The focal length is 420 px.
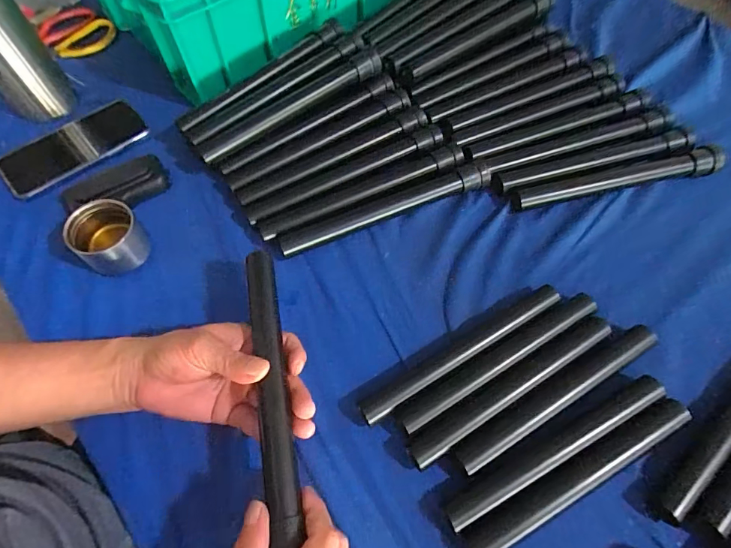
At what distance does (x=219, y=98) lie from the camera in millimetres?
491

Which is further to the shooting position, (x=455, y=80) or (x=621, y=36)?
(x=621, y=36)

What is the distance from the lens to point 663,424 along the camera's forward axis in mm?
353

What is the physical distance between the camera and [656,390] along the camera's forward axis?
0.364 meters

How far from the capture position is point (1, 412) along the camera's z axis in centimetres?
31.8

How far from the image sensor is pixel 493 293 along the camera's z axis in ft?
1.411

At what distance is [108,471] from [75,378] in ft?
0.288

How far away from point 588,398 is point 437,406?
13.2 cm

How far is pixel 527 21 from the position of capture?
0.574m

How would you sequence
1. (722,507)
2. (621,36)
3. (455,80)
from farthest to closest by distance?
(621,36), (455,80), (722,507)

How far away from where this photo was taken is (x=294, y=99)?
0.494 metres

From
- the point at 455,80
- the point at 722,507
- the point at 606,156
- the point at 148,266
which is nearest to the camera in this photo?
the point at 722,507

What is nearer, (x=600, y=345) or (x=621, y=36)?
(x=600, y=345)

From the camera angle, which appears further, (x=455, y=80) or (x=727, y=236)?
(x=455, y=80)

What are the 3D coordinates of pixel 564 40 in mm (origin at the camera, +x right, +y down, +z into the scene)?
(277, -325, 579)

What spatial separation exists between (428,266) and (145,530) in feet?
1.134

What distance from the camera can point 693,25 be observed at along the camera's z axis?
621 mm

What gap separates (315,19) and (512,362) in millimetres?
494

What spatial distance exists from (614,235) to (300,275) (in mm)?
348

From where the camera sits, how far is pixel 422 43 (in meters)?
0.547

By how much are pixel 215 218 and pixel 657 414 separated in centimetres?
46.7

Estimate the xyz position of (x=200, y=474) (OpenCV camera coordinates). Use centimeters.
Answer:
(-14.6, 17.7, 36.6)

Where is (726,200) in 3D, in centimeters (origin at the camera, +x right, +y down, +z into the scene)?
(42.1, -8.5, 48.6)
